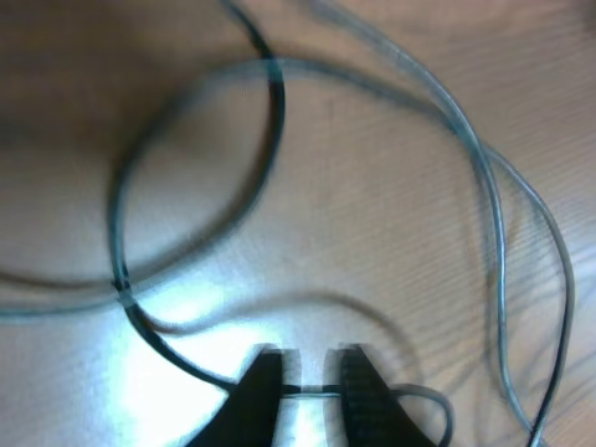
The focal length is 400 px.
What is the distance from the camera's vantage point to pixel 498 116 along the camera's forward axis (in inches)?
8.57

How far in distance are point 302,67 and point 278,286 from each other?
94mm

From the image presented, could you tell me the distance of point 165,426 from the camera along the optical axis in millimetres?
169

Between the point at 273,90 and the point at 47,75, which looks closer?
the point at 47,75

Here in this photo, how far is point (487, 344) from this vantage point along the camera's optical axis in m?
0.244

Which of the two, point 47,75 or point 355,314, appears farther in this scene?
point 355,314

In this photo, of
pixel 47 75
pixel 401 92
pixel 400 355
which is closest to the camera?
pixel 47 75

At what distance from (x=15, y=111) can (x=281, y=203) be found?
3.85 inches

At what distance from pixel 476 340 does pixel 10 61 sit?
25.7 centimetres

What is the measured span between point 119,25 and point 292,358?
15.2cm

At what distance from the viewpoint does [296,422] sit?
0.640ft

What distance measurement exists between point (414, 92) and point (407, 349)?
134 mm

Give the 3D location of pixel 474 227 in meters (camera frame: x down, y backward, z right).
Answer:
(0.002, -0.224, 0.100)

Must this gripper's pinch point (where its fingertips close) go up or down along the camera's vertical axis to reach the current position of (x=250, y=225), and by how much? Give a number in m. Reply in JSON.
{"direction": "up", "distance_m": 0.033}

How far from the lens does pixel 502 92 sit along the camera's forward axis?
21.6 cm

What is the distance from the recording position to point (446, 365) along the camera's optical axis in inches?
9.11

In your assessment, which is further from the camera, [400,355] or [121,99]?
[400,355]

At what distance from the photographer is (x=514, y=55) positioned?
21.6cm

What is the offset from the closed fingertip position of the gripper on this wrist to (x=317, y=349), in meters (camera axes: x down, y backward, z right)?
(0.027, -0.098, 0.007)

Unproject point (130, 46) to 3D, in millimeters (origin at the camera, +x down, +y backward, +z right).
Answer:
(-62, -142, -58)

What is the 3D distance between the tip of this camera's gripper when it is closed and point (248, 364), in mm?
20

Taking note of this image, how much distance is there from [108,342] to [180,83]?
101 mm

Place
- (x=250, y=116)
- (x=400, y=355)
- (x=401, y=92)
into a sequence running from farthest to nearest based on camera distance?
(x=400, y=355) > (x=401, y=92) > (x=250, y=116)

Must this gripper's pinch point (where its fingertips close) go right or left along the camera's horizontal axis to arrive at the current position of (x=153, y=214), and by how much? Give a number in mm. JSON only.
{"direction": "left", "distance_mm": 57}

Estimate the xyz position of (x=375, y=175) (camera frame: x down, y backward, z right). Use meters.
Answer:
(-0.023, -0.191, 0.037)

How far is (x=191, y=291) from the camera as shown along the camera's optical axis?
6.48 inches

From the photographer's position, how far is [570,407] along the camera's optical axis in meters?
0.293
